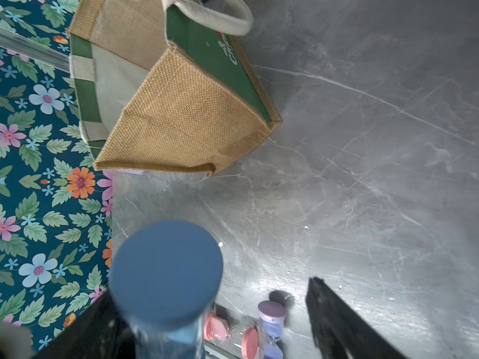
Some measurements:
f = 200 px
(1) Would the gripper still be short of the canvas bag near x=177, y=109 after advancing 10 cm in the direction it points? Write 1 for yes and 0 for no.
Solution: 1
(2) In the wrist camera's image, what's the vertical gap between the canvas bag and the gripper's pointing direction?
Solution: Moving 4.7 cm up aligns it.
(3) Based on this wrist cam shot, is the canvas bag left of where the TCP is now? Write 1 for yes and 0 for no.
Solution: 1
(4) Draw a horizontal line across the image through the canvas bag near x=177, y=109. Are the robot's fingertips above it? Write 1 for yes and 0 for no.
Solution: 0.
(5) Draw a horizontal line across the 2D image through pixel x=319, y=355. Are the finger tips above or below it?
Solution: The finger tips appear above pixel x=319, y=355 in the 2D image.
